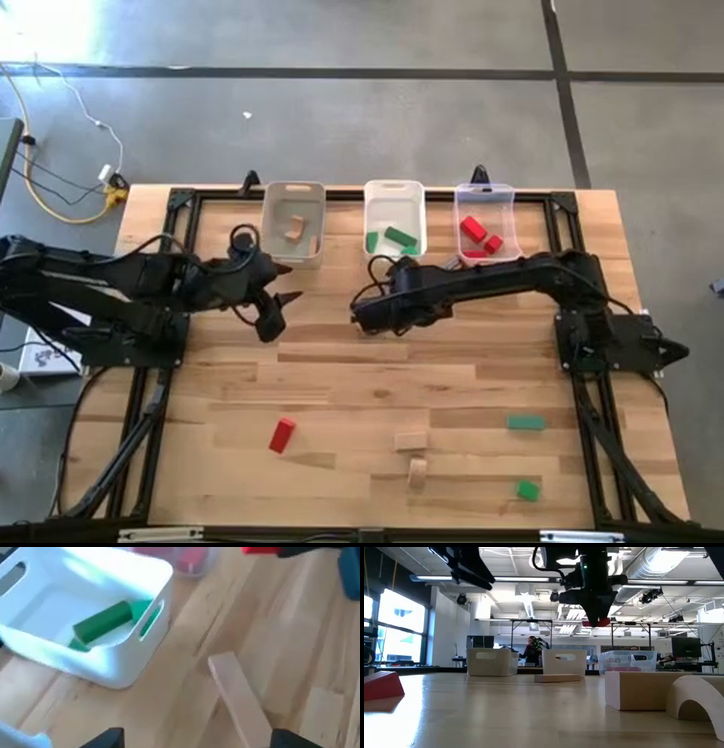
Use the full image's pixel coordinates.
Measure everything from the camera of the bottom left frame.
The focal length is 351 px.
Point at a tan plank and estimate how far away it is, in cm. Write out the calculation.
Position in the image: (239, 702)
Edges: (227, 709), (255, 696)
Span in the image = √((255 - 227)² + (709 - 696)²) = 31 px
Actual span ≈ 3.2 cm
Depth = focal length × actual span / span in the image = 351 × 3.2 / 31 = 36.2 cm
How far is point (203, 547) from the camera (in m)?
0.449
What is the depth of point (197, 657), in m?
0.408
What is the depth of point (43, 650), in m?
0.377
